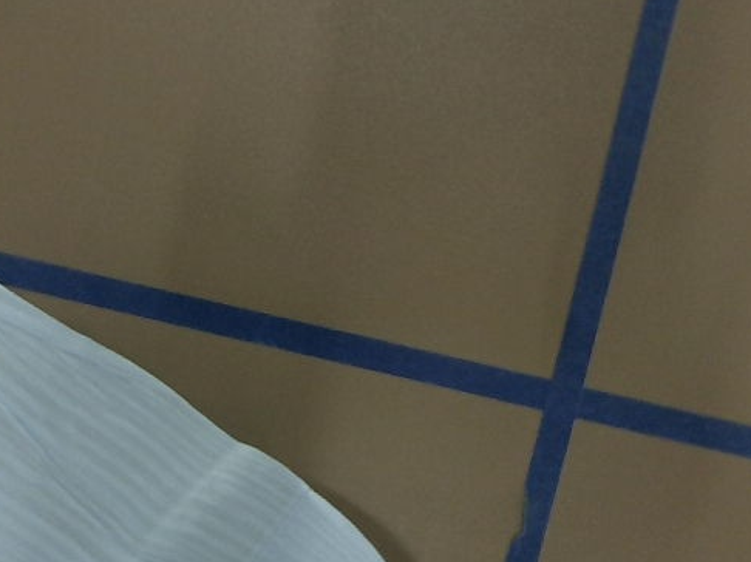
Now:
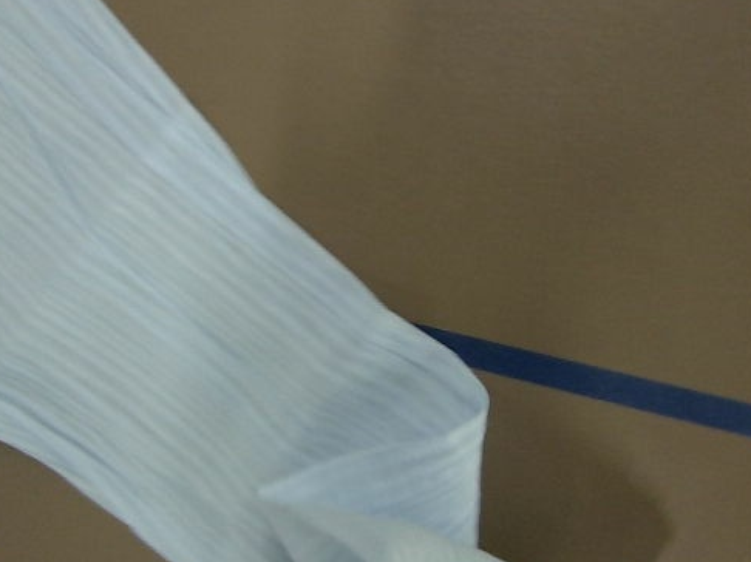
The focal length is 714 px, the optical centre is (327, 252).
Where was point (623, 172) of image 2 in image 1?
[146, 88]
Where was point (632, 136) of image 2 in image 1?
[153, 54]
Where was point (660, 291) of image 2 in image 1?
[181, 205]
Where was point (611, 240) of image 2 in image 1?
[135, 155]
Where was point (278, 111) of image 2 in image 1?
out of view
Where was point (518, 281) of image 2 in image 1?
[49, 197]
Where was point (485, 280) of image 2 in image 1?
[18, 195]
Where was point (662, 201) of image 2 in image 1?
[181, 117]
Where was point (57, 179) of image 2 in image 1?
out of view
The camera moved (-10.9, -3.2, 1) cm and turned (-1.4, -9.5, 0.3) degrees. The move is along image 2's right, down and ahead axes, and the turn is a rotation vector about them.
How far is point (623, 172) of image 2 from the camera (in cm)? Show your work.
Match in image 1: (146, 88)
Lens distortion: small
Corrected for the turn = (146, 88) rotated by (1.4, 9.5, -0.3) degrees = (266, 75)
Disparity in x = 266 - 623 = -357 px
Pixels from centre = 266 - 327 = -61 px
Depth = (focal length * move right - pixels from centre * move ahead) / disparity = (714 * (-10.9) - (-61) * 1) / (-357) = (-7782.6 - (-61)) / (-357) = -7721.6 / (-357) = 21.6 cm
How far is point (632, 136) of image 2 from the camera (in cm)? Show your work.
Match in image 1: (153, 54)
Lens distortion: small
Corrected for the turn = (153, 54) rotated by (1.4, 9.5, -0.3) degrees = (273, 41)
Disparity in x = 273 - 632 = -359 px
Pixels from centre = 273 - 327 = -54 px
Depth = (focal length * move right - pixels from centre * move ahead) / disparity = (714 * (-10.9) - (-54) * 1) / (-359) = (-7782.6 - (-54)) / (-359) = -7728.6 / (-359) = 21.5 cm
